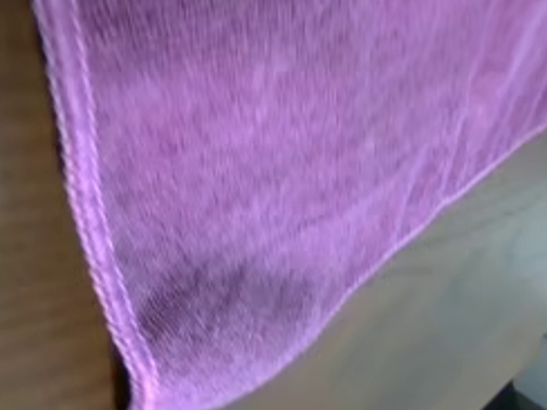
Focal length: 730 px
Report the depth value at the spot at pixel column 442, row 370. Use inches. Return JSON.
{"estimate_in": 17.9}
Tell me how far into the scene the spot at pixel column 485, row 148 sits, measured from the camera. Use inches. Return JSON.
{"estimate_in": 10.6}
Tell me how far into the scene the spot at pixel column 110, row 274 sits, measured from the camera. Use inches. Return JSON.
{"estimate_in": 5.3}
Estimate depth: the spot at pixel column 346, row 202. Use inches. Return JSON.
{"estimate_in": 7.9}
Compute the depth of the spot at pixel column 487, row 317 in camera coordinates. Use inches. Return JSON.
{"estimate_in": 18.9}
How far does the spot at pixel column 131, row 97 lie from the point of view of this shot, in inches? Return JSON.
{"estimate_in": 4.7}
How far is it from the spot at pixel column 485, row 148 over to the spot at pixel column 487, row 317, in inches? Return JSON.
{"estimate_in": 9.5}
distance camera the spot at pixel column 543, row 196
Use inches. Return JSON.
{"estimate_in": 16.5}
